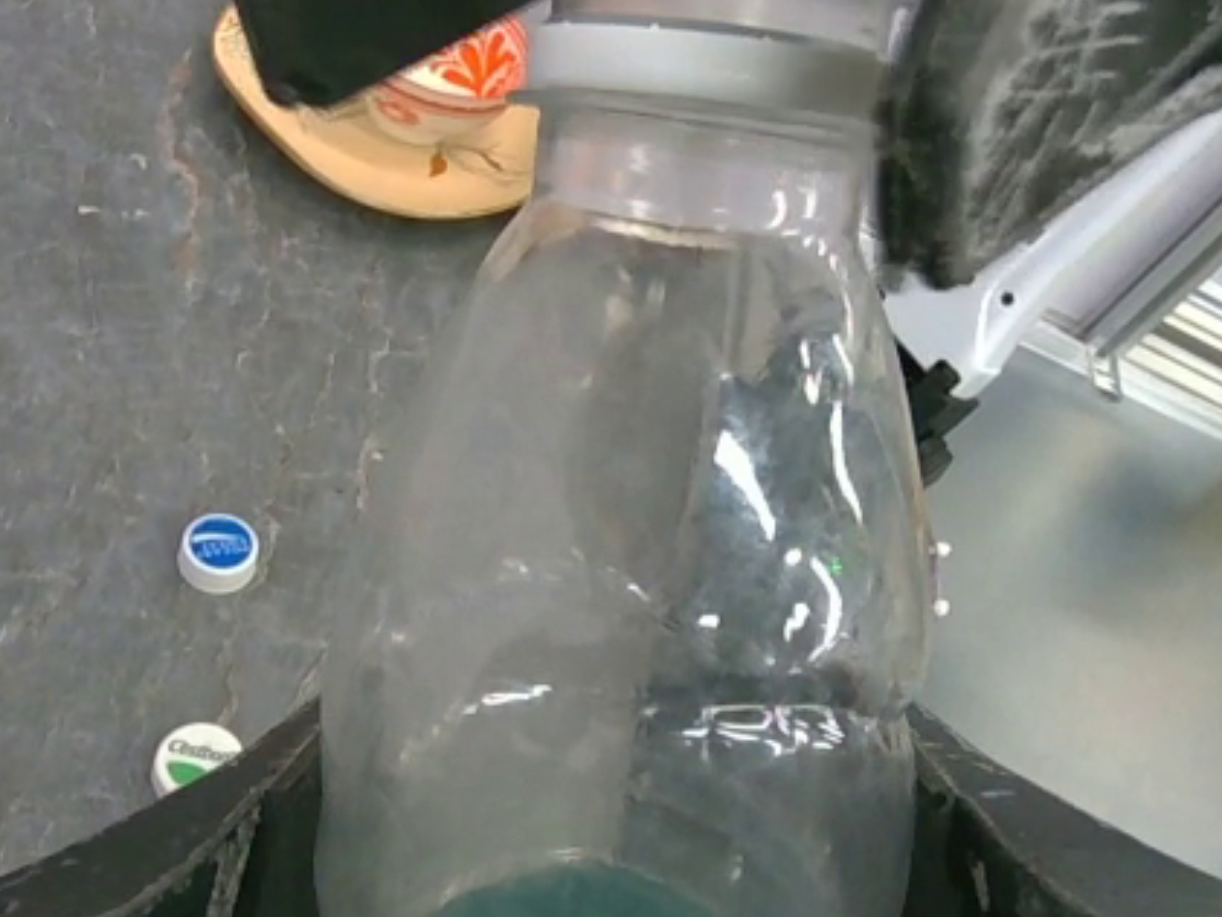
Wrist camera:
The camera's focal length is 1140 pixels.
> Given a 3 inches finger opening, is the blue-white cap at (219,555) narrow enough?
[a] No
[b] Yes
[b] Yes
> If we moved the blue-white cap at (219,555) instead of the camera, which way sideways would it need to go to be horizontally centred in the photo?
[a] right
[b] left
[a] right
